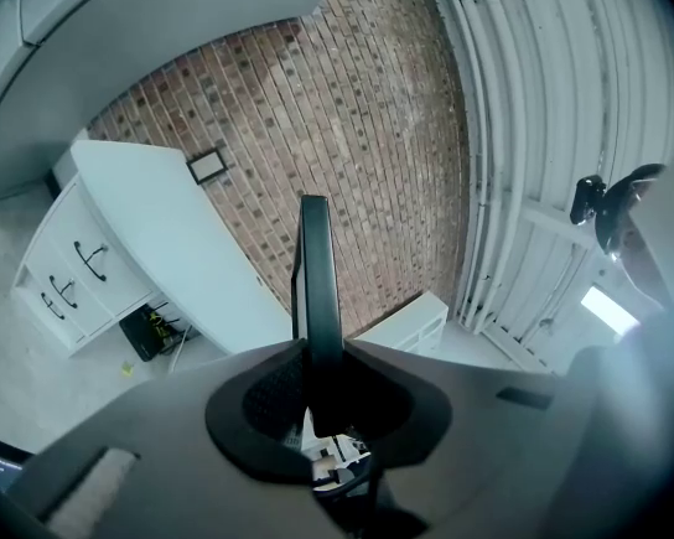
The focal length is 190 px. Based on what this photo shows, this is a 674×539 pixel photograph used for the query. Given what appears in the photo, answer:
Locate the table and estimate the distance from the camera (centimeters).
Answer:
(155,243), 29.3 centimeters

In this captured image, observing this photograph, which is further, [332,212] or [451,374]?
[332,212]

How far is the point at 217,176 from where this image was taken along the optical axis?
67.6cm

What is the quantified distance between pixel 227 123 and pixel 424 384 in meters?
0.966

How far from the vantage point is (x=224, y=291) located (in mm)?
530

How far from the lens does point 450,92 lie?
86.2cm

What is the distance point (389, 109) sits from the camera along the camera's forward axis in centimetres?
80.6

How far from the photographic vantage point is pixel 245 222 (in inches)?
33.21

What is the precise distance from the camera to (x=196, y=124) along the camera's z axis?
51.8 centimetres

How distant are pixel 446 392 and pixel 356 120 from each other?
107.7cm

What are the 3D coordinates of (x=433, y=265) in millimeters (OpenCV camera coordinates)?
(916, -23, 1711)

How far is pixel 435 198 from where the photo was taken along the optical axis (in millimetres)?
1284

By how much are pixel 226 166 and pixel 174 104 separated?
0.372 meters

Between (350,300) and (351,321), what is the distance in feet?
0.870

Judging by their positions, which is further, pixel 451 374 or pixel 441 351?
pixel 441 351

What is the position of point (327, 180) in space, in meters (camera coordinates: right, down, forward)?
(-0.043, -0.460, 0.899)

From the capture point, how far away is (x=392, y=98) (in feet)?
2.541

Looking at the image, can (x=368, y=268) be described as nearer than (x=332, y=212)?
No
